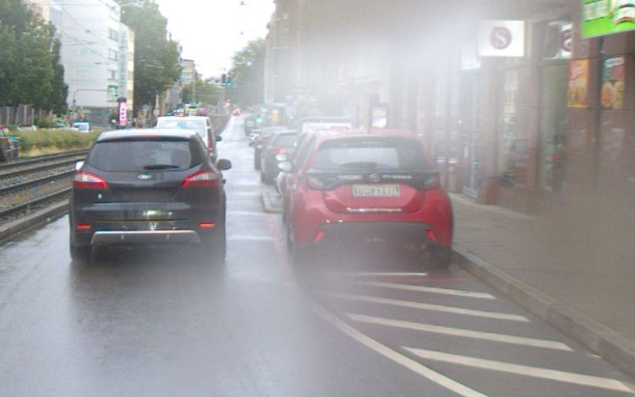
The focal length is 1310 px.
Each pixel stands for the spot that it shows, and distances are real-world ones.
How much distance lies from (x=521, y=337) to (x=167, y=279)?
499 cm

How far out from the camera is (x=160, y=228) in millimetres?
13931

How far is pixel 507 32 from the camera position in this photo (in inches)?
872

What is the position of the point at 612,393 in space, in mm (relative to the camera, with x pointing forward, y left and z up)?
(7917, -1738, -1092)

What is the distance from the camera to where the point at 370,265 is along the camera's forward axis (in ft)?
50.0

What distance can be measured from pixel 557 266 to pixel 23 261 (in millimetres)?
5634

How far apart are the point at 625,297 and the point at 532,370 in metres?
2.76

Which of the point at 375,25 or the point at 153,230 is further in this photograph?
the point at 375,25

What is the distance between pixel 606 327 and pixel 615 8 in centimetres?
610

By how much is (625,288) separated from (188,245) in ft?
15.3

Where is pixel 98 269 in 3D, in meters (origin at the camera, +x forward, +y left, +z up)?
(14.17, 2.38, -0.74)

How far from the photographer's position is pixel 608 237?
672 inches

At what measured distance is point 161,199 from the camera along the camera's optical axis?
45.8 feet

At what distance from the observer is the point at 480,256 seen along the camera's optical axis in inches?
581

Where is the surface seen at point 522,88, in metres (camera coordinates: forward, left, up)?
(25.37, -3.93, 2.01)

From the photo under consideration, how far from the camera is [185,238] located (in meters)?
13.9

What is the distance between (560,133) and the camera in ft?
73.2

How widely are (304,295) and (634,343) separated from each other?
4099mm

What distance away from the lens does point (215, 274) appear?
14100 mm
